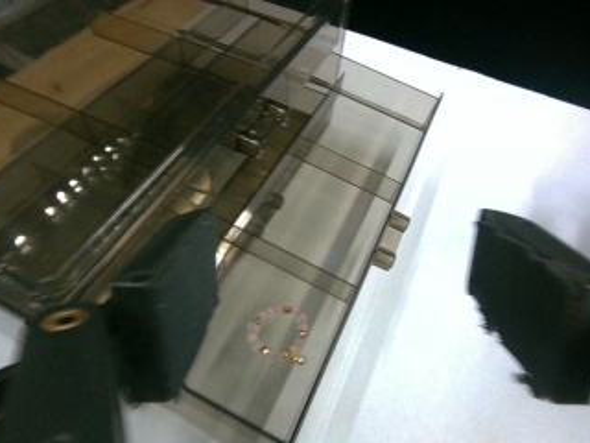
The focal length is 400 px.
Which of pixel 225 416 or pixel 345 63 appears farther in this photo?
pixel 345 63

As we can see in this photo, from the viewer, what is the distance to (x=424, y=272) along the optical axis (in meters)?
0.25

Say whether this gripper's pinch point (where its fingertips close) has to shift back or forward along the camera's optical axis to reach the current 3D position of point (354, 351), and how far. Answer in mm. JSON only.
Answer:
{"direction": "forward", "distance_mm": 102}

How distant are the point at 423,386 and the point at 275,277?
3.92 inches

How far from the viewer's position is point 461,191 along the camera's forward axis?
28.7 centimetres

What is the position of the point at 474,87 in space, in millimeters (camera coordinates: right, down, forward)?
(165, -122, 359)

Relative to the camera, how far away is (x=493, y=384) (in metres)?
0.21

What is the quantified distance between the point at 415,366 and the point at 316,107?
16.5 centimetres

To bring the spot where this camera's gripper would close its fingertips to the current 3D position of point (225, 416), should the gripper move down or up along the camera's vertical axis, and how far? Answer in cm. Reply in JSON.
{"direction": "down", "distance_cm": 6.0}

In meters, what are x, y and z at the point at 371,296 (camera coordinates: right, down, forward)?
(0.045, 0.044, 0.235)

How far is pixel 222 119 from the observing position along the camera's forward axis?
166 millimetres

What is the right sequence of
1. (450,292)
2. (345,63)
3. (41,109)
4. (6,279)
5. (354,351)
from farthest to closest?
1. (345,63)
2. (450,292)
3. (354,351)
4. (41,109)
5. (6,279)

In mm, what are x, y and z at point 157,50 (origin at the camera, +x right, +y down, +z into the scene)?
(-78, -98, 231)

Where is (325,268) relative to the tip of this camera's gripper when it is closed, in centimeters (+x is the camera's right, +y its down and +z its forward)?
(0.5, 2.1, 12.9)

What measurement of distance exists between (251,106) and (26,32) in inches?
4.88

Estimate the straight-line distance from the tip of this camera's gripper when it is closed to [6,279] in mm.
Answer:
94

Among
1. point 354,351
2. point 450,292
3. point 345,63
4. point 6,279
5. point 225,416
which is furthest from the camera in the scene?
point 345,63

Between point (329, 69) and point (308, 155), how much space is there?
0.06m

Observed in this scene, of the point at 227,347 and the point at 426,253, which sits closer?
the point at 227,347

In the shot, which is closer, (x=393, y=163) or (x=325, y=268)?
(x=325, y=268)

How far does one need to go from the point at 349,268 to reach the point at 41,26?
0.21 metres

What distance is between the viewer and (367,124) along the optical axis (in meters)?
0.29

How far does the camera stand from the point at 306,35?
212 mm

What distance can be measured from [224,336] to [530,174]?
25.5cm

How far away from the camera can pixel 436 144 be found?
12.28 inches

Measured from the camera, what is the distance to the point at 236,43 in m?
0.26

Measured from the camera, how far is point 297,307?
227mm
